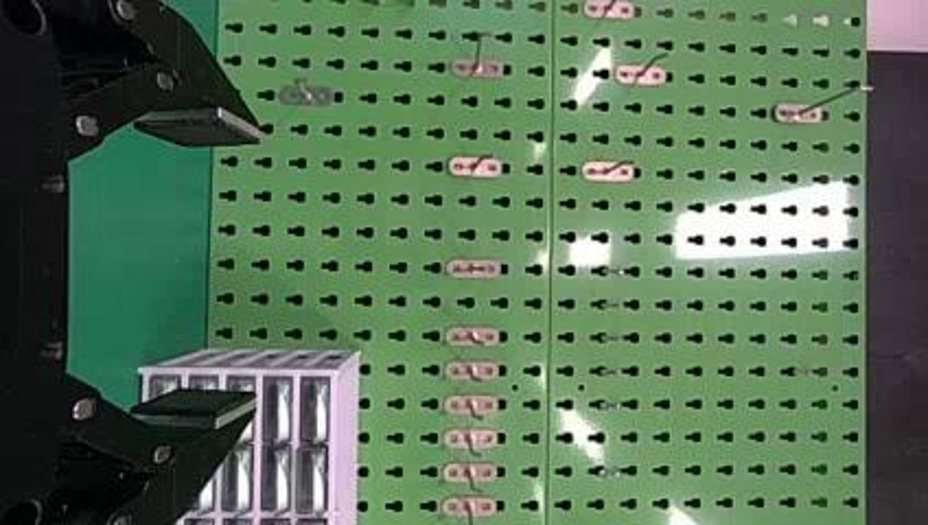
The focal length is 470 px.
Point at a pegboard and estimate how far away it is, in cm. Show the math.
Position in the image: (670, 305)
Edge pixels: (215, 262), (861, 262)
Size in the image = 861 - 215 = 646 px
Real size ~ 85.0 cm
Distance from the camera = focal length * real size / size in the image = 470 * 85.0 / 646 = 61.8 cm
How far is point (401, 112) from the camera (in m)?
0.609
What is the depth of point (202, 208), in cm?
58.4
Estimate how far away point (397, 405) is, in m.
0.607
